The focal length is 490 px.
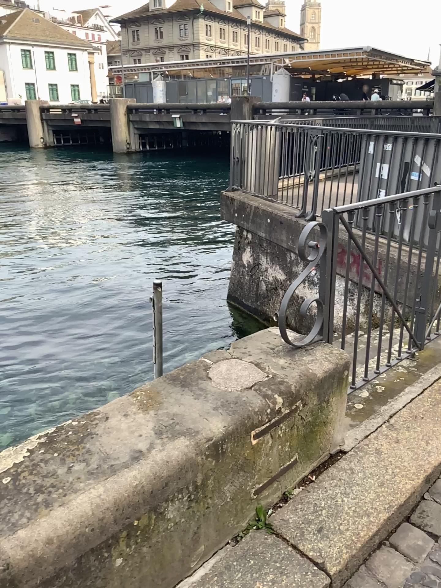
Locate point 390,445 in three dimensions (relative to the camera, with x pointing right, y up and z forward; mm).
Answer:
(766, -708, 2195)

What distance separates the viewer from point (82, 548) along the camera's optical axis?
1.25 meters

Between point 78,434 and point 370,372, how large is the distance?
181 cm

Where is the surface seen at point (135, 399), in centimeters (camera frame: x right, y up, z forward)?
(-29, -39, 171)

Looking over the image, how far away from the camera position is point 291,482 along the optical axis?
1.96 meters

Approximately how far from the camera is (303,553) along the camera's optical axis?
1.67m

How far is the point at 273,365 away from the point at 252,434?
1.13ft

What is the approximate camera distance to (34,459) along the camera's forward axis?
1.42 m

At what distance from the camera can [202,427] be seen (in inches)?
62.4

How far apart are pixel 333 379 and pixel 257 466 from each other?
501mm

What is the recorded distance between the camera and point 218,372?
6.23ft

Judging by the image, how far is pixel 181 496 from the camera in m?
1.50

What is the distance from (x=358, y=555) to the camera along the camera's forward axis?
173cm

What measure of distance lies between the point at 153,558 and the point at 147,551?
0.05 m

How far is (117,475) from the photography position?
136 centimetres

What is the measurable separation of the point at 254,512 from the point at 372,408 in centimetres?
96

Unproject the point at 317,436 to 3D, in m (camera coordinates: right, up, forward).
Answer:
(0.41, -0.63, 2.06)
